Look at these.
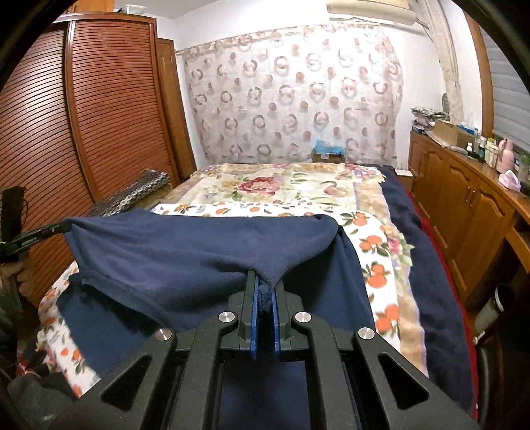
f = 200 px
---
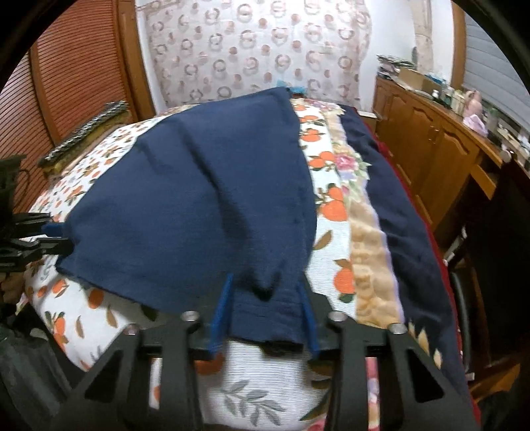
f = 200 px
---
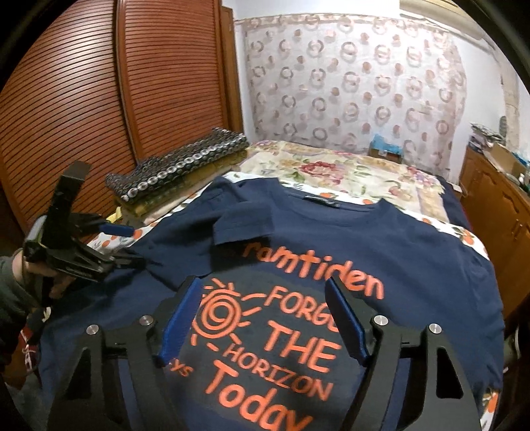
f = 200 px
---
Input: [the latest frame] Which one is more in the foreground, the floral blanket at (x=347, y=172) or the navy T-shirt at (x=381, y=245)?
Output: the navy T-shirt
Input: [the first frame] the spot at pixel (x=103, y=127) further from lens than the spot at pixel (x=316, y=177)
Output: nope
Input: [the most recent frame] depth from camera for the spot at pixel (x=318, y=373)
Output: ~11.2 cm
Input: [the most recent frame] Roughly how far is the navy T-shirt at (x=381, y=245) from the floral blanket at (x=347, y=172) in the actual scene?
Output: ~86.8 cm
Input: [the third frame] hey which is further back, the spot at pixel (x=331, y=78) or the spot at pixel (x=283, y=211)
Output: the spot at pixel (x=331, y=78)
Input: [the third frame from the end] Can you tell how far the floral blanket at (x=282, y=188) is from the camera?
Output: ~110.8 cm
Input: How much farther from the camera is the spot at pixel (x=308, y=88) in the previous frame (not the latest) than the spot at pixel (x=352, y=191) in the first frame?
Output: 62.7 cm
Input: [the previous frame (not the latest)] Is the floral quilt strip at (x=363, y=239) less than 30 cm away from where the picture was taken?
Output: nope
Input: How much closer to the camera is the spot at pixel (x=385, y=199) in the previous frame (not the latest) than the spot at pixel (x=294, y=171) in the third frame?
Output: 40.3 cm
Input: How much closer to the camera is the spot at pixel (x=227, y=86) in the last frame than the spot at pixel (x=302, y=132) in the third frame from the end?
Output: 79.3 cm
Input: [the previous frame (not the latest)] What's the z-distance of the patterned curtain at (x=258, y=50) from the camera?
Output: ~141.0 cm
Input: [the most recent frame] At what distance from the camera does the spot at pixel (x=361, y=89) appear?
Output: ~138.2 cm
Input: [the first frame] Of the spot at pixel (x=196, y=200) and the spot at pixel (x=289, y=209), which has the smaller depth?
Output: the spot at pixel (x=289, y=209)
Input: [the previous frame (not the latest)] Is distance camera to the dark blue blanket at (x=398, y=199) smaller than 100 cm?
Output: yep
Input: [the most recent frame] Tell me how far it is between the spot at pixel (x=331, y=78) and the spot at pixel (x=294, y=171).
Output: ~128.2 cm
